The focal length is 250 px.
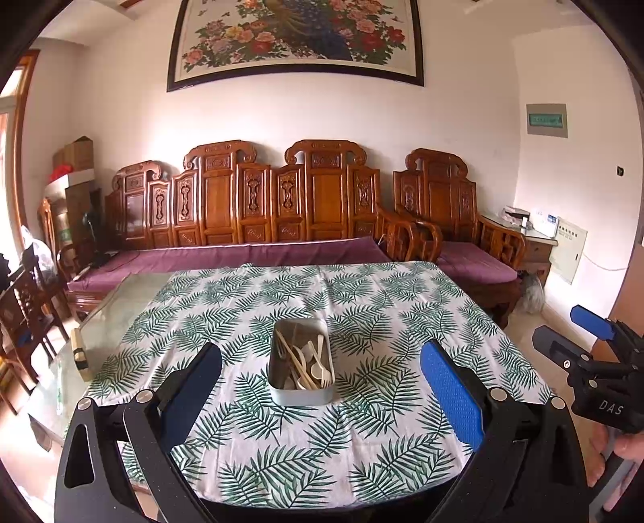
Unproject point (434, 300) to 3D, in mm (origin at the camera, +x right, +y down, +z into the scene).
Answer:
(364, 86, 739)

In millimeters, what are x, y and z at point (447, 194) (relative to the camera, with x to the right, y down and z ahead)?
(904, -568, 1551)

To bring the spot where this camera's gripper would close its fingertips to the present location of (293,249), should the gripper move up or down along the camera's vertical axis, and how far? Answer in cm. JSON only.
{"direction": "up", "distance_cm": 17.6}

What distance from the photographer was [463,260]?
1250 millimetres

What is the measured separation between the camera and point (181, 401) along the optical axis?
2.92 inches

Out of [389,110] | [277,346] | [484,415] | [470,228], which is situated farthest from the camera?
[470,228]

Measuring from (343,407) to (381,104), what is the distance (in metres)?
1.708

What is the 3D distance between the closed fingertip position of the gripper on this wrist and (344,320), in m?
0.538

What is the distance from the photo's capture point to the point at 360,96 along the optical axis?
1.317m

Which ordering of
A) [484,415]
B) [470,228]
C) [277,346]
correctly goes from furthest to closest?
[470,228], [277,346], [484,415]

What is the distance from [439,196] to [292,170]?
102.6 cm

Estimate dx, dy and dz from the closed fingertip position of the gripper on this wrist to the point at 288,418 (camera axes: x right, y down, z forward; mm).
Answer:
(-60, 224, 258)

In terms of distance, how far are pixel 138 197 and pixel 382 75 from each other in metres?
1.919

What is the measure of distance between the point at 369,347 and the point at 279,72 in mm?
1648

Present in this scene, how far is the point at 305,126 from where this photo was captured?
1.387 metres

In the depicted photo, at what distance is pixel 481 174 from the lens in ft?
5.123

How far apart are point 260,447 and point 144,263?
4.561 feet

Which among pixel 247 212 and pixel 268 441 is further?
pixel 247 212

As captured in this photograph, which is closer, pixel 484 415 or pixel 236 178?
pixel 484 415

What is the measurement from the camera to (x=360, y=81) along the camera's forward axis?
4.147 feet

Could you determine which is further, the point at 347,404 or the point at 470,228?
the point at 470,228

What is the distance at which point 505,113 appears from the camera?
134.2 centimetres

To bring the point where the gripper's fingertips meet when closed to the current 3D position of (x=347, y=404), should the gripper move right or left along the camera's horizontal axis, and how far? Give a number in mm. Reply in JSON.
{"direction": "right", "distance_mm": 49}

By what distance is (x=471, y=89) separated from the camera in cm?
126.8

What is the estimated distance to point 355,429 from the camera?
36.9 centimetres

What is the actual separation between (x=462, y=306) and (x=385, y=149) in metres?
1.221

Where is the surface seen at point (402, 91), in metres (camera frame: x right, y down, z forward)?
(0.555, -1.261, 1.298)
